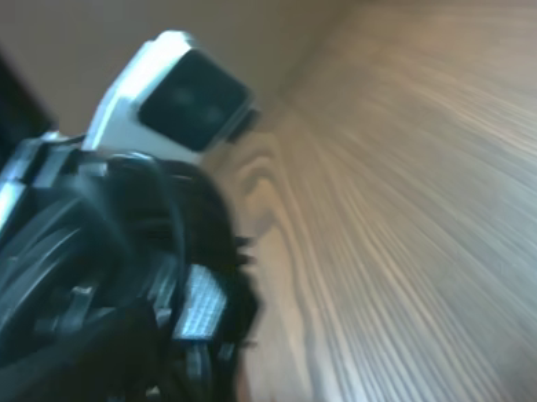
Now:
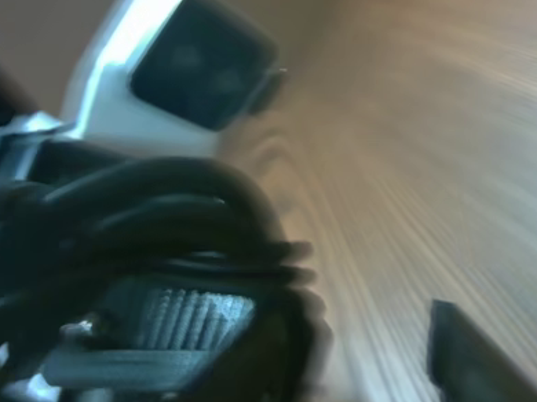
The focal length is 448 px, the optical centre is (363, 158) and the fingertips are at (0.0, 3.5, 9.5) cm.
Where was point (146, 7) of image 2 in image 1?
[156, 55]
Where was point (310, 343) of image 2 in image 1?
[255, 312]
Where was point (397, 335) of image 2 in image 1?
[354, 346]
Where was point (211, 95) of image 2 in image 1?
[198, 125]
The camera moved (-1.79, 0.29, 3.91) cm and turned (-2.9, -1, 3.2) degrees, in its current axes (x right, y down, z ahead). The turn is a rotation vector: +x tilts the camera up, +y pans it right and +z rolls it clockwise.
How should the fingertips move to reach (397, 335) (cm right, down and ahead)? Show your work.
In image 1: (354, 346)
Lens distortion: small
Corrected for the turn = (354, 346) rotated by (2.9, 1, -3.2) degrees = (372, 320)
Shift in x = 372 - 397 = -25 px
Pixels from centre = 372 - 363 = 9 px
Depth = (focal length * move right - pixels from centre * move ahead) / shift = (448 * (-1.79) - 9 * 3.91) / (-25) = (-801.92 - 35.19) / (-25) = -837.11 / (-25) = 33.5 cm
Right of the camera = (x - centre x) * depth / focal length = (397 - 363) * 33.5 / 448 = 2.5 cm
Down from the camera = (y - centre y) * depth / focal length = (335 - 158) * 33.5 / 448 = 13.2 cm
Offset = (right, down, depth) - fingertips = (2.5, 13.2, 33.5) - (0.0, 3.5, 9.5) = (2.5, 9.7, 24.0) cm
Between the fingers? no
